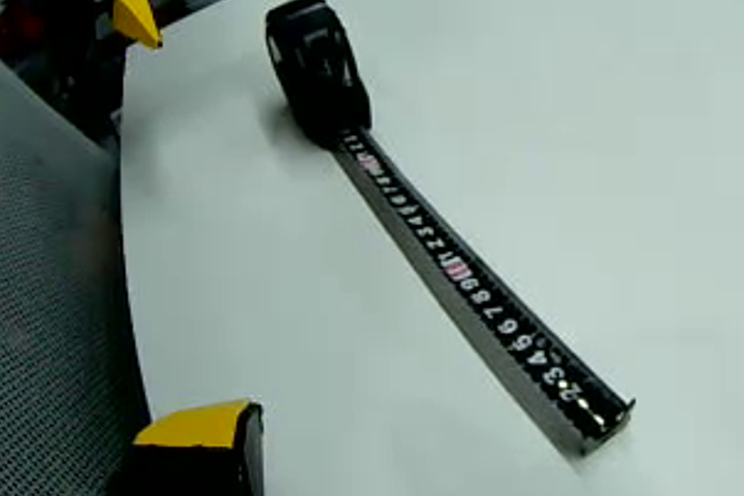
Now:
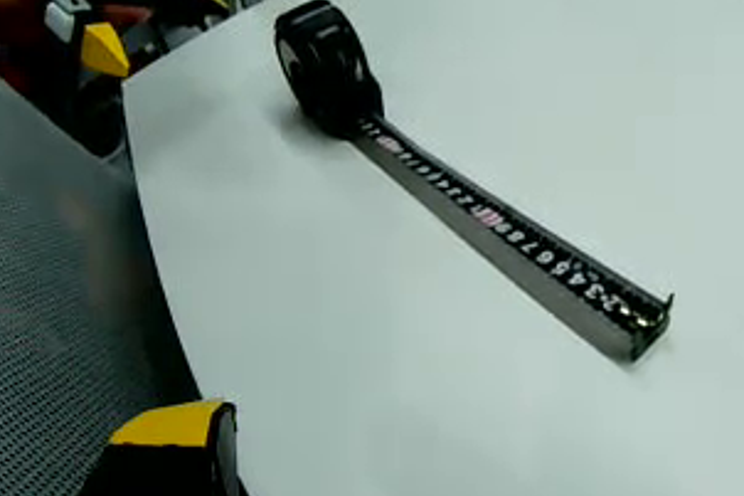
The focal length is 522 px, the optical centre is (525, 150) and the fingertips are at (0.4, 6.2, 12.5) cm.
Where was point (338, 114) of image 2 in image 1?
[321, 124]
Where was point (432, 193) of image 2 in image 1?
[403, 229]
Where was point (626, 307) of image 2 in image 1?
[585, 400]
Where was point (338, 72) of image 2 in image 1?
[323, 80]
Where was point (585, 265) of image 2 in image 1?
[548, 343]
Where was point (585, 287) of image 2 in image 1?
[544, 369]
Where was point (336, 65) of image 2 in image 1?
[320, 73]
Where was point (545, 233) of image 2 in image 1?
[513, 298]
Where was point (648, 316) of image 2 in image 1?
[607, 414]
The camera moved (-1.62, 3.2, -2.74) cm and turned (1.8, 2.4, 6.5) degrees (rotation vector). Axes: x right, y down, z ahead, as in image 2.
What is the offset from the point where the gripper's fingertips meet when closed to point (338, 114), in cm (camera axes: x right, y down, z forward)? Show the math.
Same point in image 1: (321, 124)
Lens distortion: small
With the camera's turn undone = (321, 124) rotated by (-1.8, -2.4, -6.5) degrees = (295, 165)
Shift in y = 165 − 114 = 51 px
Pixels from centre = 165 − 150 = 15 px
Depth = (focal length × move down − pixels from centre × move ahead) ÷ shift = (522 × 3.2 − 15 × (-2.74)) ÷ 51 = (1670.4 − (-41.1)) ÷ 51 = 1711.5 ÷ 51 = 33.6 cm
Right of the camera ≈ -12.5 cm
Down from the camera ≈ -2.4 cm
Offset = (right, down, depth) − fingertips = (-12.5, -2.4, 33.6) − (0.4, 6.2, 12.5) = (-12.9, -8.6, 21.1) cm
Between the fingers? no
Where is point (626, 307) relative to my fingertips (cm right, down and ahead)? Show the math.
Same point in image 1: (585, 400)
Lens distortion: too large to triangulate
Depth ≈ 20.3 cm
Right of the camera ≈ 4.1 cm
Down from the camera ≈ 6.4 cm
Offset = (right, down, depth) − fingertips = (4.1, 6.4, 20.3) − (0.4, 6.2, 12.5) = (3.7, 0.2, 7.8) cm
Between the fingers? no
